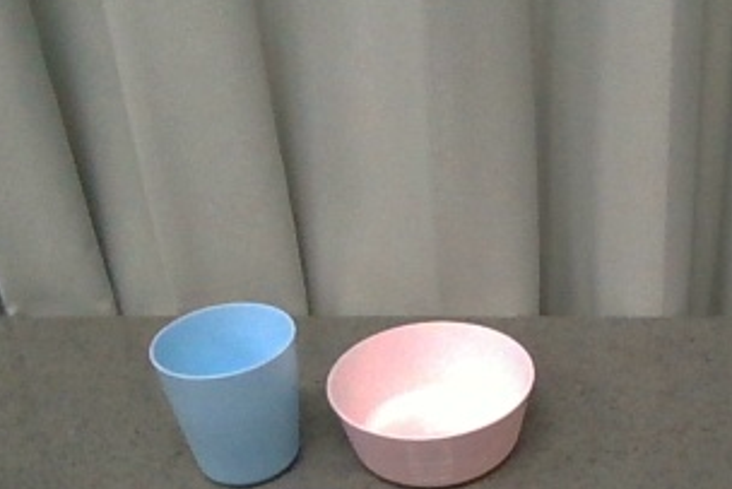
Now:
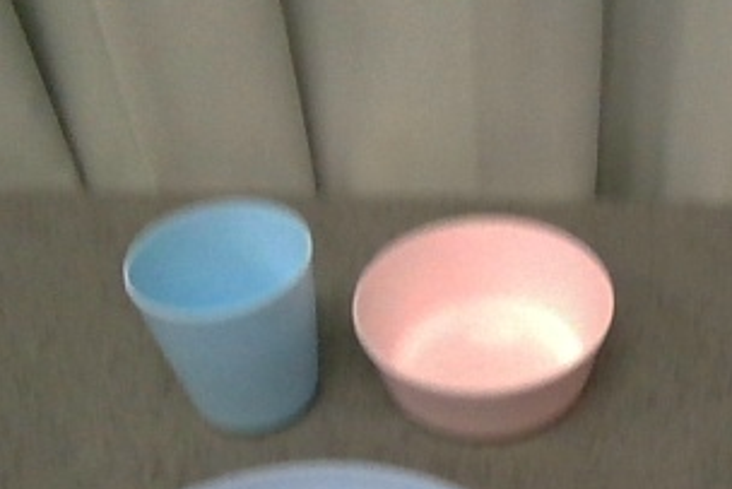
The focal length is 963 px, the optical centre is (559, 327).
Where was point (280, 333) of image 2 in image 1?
[265, 398]
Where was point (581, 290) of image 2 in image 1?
[510, 370]
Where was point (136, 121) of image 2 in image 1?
[164, 255]
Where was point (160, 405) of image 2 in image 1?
[170, 469]
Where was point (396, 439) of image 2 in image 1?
out of view
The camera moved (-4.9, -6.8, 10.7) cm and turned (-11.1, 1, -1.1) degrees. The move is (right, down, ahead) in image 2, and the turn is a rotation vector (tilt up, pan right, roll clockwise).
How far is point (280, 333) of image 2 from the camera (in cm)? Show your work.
Match in image 1: (265, 398)
Lens distortion: small
Without the rotation = (265, 398) rotated by (11.1, -1, 1.1) degrees = (245, 205)
Disparity in y = 205 - 333 = -128 px
Pixels from centre = 205 - 327 = -122 px
Depth = (focal length * move down - pixels from centre * move ahead) / disparity = (963 * (-6.8) - (-122) * 10.7) / (-128) = (-6548.4 - (-1305.4)) / (-128) = -5243 / (-128) = 41.0 cm
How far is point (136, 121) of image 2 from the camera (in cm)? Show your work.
Match in image 1: (164, 255)
Lens distortion: small
Without the rotation = (164, 255) rotated by (11.1, -1, 1.1) degrees = (133, 53)
Disparity in y = 53 - 121 = -68 px
Pixels from centre = 53 - 327 = -274 px
Depth = (focal length * move down - pixels from centre * move ahead) / disparity = (963 * (-6.8) - (-274) * 10.7) / (-68) = (-6548.4 - (-2931.8)) / (-68) = -3616.6 / (-68) = 53.2 cm
